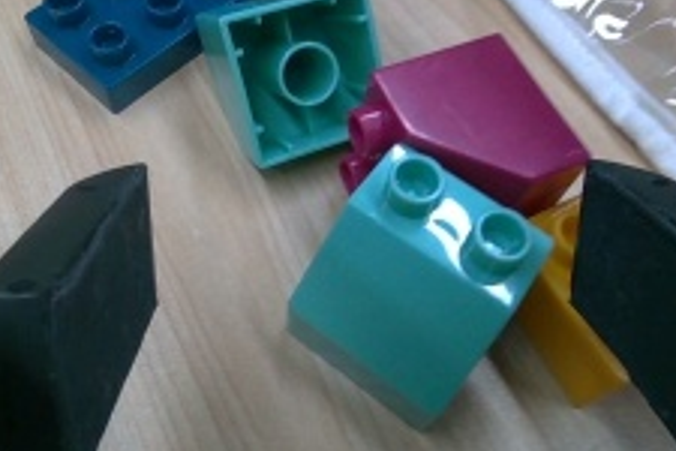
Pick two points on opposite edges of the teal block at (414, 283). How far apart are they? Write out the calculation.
True size ≈ 3.0 cm
Opposite edges: (334, 226), (490, 338)
Apparent size = √((490 − 334)² + (338 − 226)²) = 192 px
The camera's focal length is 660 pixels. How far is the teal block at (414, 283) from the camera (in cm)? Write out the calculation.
Depth = focal length × true size / apparent size = 660 × 3.0 / 192 = 10.3 cm
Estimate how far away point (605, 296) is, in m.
0.087
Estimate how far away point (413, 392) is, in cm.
10.8
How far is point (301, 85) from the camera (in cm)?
14.0
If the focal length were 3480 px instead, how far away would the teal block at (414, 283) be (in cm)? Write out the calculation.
Depth = focal length × true size / apparent size = 3480 × 3.0 / 192 = 54.4 cm
